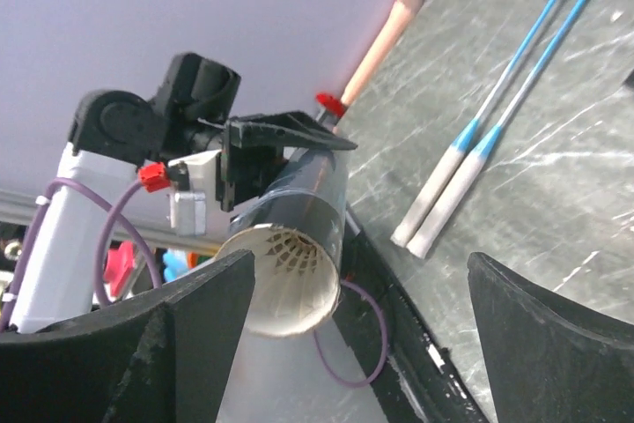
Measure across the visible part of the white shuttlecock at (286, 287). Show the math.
Real span ≈ 6.2 cm
Edges: (261, 224), (304, 332)
Span in pixels = √((304 − 261)² + (332 − 224)²) = 116 px
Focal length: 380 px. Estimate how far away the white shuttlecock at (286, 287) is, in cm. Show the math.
Distance = focal length × real span ÷ span in pixels = 380 × 6.2 ÷ 116 = 20.3 cm
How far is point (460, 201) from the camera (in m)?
0.528
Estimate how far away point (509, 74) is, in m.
0.524
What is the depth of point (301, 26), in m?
0.661
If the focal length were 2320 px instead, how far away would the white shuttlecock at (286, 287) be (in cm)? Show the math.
Distance = focal length × real span ÷ span in pixels = 2320 × 6.2 ÷ 116 = 124.0 cm
